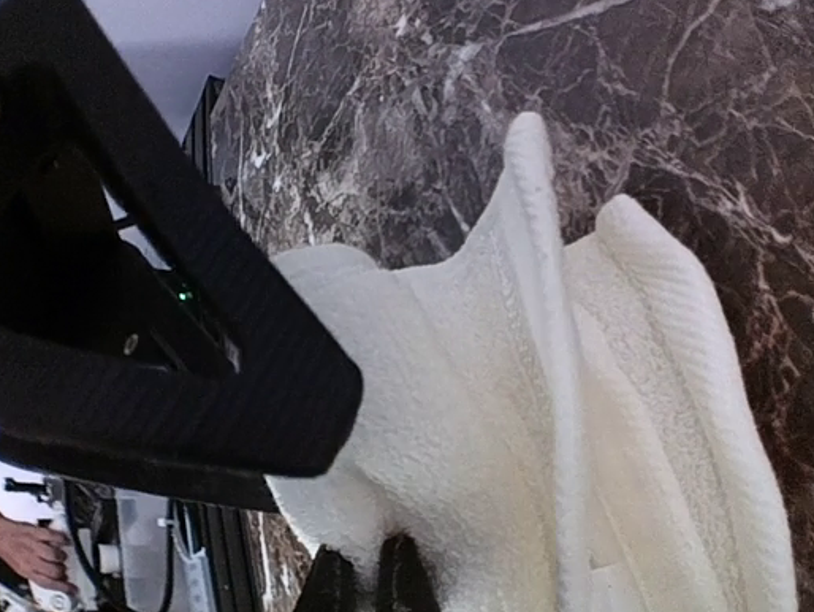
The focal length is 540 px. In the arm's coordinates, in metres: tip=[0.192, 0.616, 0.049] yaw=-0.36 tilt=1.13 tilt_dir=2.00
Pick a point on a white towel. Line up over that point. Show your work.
White towel: pixel (542, 330)
Going straight down, the gripper lands at: (496, 536)
Error right in the picture ≈ 0.029 m
Error up in the picture ≈ 0.042 m
Picture right, in the arm's axes = (cos(yaw), sin(yaw)) = (cos(-0.36), sin(-0.36)) = (0.936, -0.352)
Picture up, in the arm's axes = (-sin(yaw), cos(yaw)) = (0.352, 0.936)
Move = error right * picture right + error up * picture up = 0.029 * (0.936, -0.352) + 0.042 * (0.352, 0.936) = (0.042, 0.029) m
Goal = tip + move = (0.192, 0.616) + (0.042, 0.029) = (0.234, 0.645) m
Distance to move = sqrt(0.042^2 + 0.029^2) = 0.051 m
Lined up before the move (within 0.02 m)? 0.051 >= 0.02, so no
